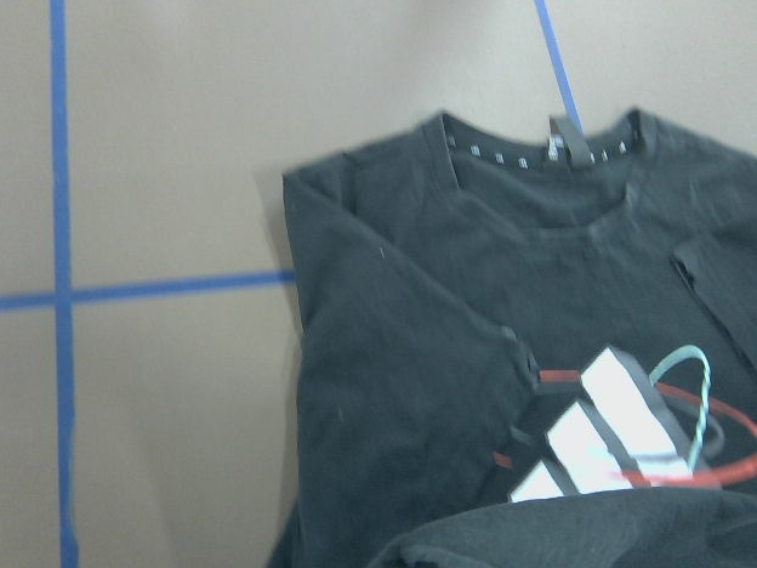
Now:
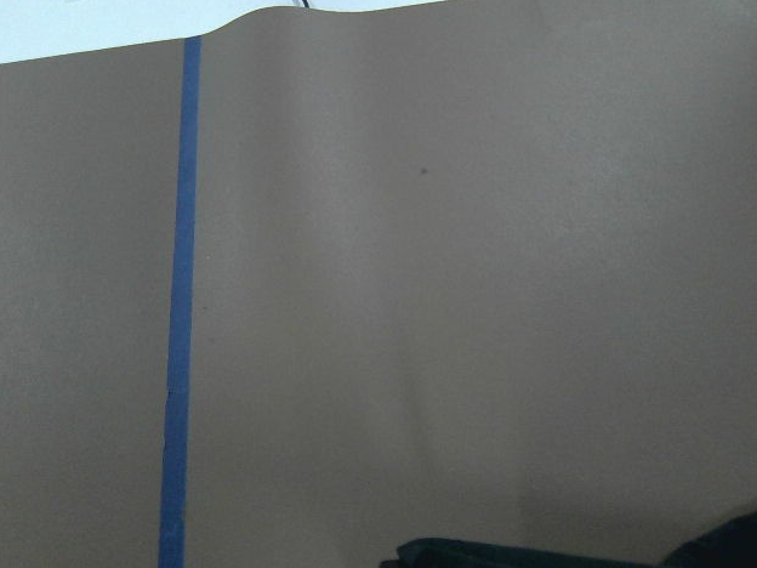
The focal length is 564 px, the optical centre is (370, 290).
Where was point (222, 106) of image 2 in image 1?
out of view
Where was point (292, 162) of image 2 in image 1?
out of view
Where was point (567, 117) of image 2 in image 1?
out of view
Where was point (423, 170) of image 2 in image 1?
out of view
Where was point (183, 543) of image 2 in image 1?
[67, 122]
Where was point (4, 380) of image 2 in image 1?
out of view
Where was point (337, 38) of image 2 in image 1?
out of view
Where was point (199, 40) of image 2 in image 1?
out of view
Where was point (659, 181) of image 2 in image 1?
out of view
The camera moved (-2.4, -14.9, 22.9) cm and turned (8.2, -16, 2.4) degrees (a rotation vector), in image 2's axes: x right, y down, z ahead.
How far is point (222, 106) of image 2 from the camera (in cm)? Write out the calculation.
Match in image 1: out of view, so can't triangulate
Depth by eye ≈ 31.1 cm
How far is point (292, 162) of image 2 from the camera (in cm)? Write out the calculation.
Match in image 1: out of view, so can't triangulate
Depth by eye ≈ 29.2 cm
